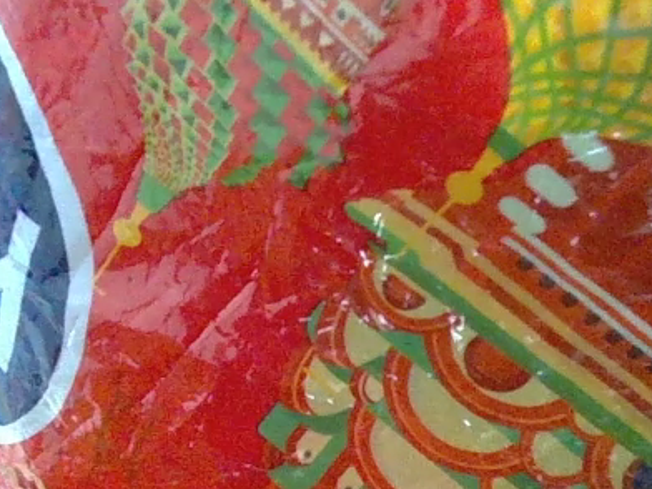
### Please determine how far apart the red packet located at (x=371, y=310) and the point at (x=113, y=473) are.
around 0.040 m

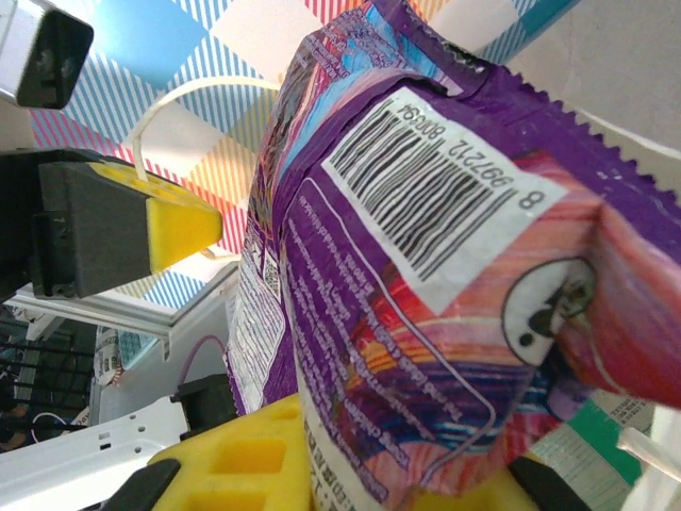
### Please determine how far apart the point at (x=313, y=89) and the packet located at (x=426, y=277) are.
around 0.049 m

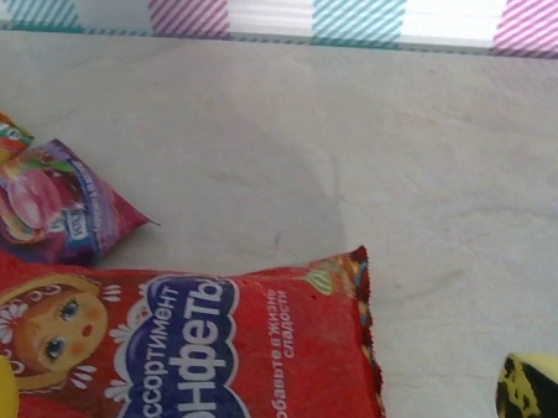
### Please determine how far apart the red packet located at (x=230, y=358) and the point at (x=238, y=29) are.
around 0.375 m

